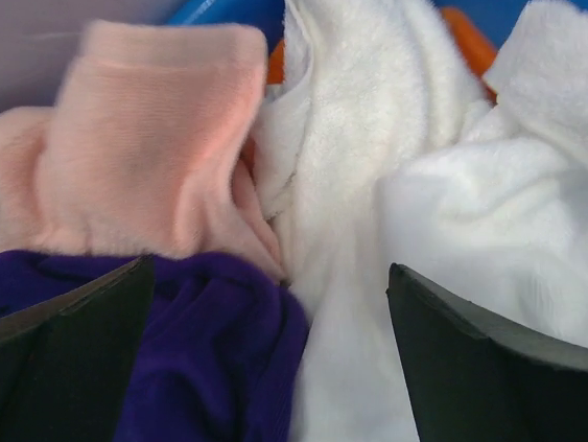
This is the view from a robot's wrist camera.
Using depth, how far is the surface at column 163, row 235 from the surface at column 178, row 57? In mm, please. The distance is about 80mm.
In terms of distance to the camera, which is greater: the surface at column 163, row 235 or the surface at column 201, row 7? The surface at column 201, row 7 is deeper.
Please tell me the depth of the surface at column 131, row 230 as seen from the camera. In mm, please. It's about 186mm away.
Determine whether the surface at column 178, row 57 is positioned at a distance of less than 240mm from the camera. (yes/no) Yes
From where this photo was taken, how far away is the surface at column 120, row 342? In mm, please. About 119mm.
What is the distance between the camera and the surface at column 109, row 247? In mm, please. It's 197mm away.
Where along the depth axis is the surface at column 443, row 156, counting from the camera? In mm, please. 188mm.
